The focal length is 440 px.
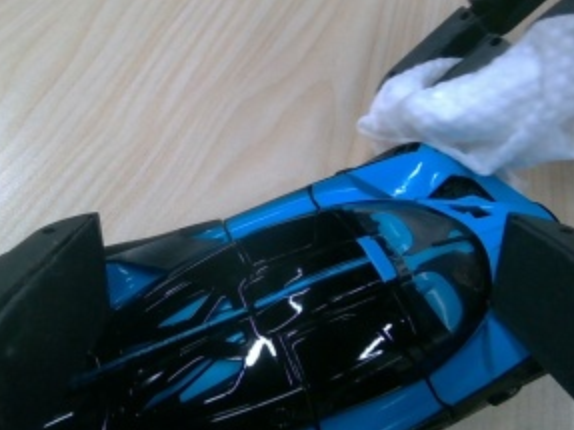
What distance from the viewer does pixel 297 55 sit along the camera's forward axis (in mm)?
191

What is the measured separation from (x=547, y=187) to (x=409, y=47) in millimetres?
86

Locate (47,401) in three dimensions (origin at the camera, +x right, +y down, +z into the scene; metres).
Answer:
(-0.036, 0.028, 0.063)

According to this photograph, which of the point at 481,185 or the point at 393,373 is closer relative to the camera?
the point at 393,373

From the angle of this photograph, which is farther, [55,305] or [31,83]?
[31,83]

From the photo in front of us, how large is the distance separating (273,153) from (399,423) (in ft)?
0.32

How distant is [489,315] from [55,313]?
3.55 inches

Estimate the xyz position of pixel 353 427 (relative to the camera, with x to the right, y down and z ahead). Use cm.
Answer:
(1.3, 4.2, 8.7)

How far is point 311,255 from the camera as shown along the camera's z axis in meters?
0.10

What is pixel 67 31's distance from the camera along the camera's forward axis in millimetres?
197

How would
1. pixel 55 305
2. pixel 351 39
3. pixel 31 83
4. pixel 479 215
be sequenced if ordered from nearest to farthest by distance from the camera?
1. pixel 55 305
2. pixel 479 215
3. pixel 31 83
4. pixel 351 39

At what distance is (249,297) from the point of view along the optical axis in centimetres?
9.0

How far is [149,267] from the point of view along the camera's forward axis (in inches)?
3.90

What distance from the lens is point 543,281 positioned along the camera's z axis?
3.11 inches

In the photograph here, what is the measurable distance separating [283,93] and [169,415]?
13.1 centimetres

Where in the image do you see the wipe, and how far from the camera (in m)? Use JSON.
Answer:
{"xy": [523, 87], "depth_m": 0.114}

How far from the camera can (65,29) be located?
0.20 m

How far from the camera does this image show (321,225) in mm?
103
